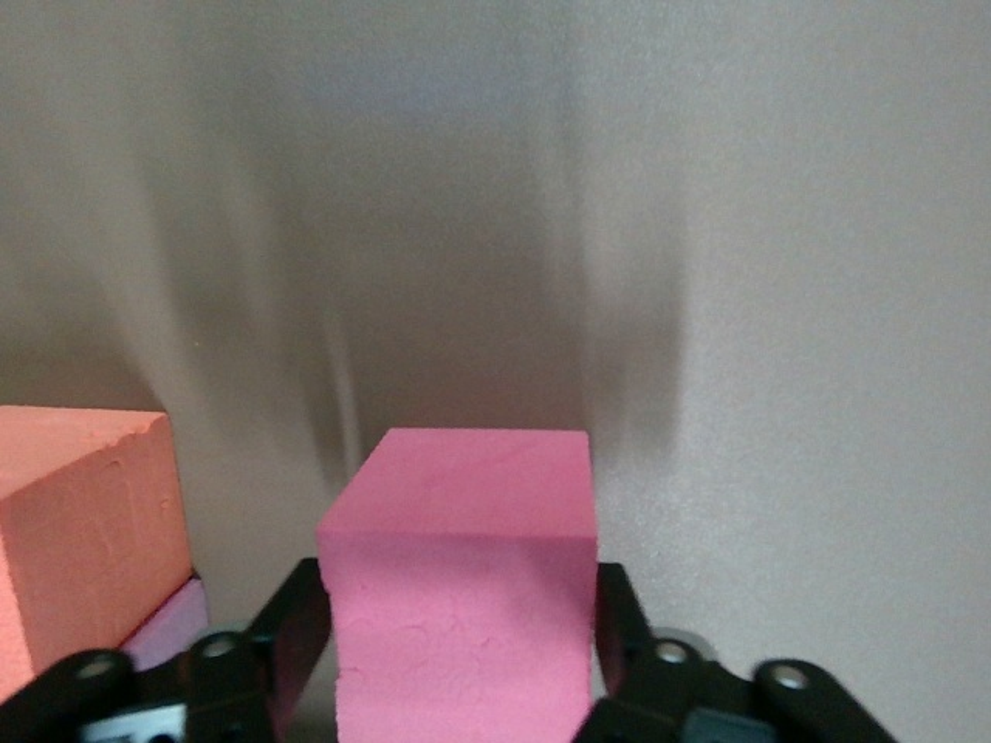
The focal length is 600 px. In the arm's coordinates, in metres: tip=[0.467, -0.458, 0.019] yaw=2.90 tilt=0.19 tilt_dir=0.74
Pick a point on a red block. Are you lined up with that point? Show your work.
Red block: pixel (463, 595)
Going straight down, the gripper lands at: (462, 604)
Error right in the image ≈ 0.007 m
Error up in the image ≈ 0.026 m
Image right, in the arm's axes = (cos(yaw), sin(yaw)) = (cos(2.90), sin(2.90)) = (-0.971, 0.239)
Image up, in the arm's axes = (-sin(yaw), cos(yaw)) = (-0.239, -0.971)
Move = error right × image right + error up × image up = 0.007 × (-0.971, 0.239) + 0.026 × (-0.239, -0.971) = (-0.013, -0.024) m
Target = tip + move = (0.467, -0.458) + (-0.013, -0.024) = (0.454, -0.482) m
Distance to move = √((-0.013)² + (-0.024)²) = 0.027 m
Lined up (within 0.02 m)? 0.027 ≥ 0.02, so no
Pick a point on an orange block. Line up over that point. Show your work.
Orange block: pixel (79, 533)
Going straight down, the gripper lands at: (462, 604)
Error right in the image ≈ -0.098 m
Error up in the image ≈ 0.025 m
Image right, in the arm's axes = (cos(yaw), sin(yaw)) = (cos(2.90), sin(2.90)) = (-0.971, 0.239)
Image up, in the arm's axes = (-sin(yaw), cos(yaw)) = (-0.239, -0.971)
Move = error right × image right + error up × image up = -0.098 × (-0.971, 0.239) + 0.025 × (-0.239, -0.971) = (0.089, -0.048) m
Target = tip + move = (0.467, -0.458) + (0.089, -0.048) = (0.556, -0.506) m
Distance to move = √(0.089² + (-0.048)²) = 0.101 m
Lined up before moving (within 0.02 m)? 0.101 ≥ 0.02, so no
